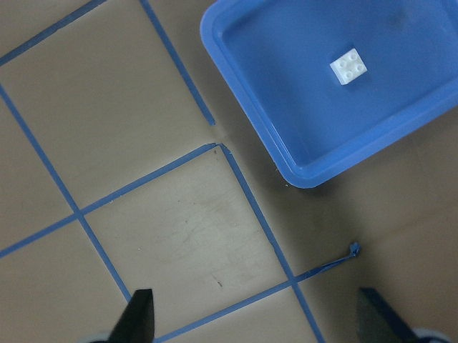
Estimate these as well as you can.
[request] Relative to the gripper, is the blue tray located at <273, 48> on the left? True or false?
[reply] False.
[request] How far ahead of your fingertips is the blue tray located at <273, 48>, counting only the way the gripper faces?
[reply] Roughly 317mm.
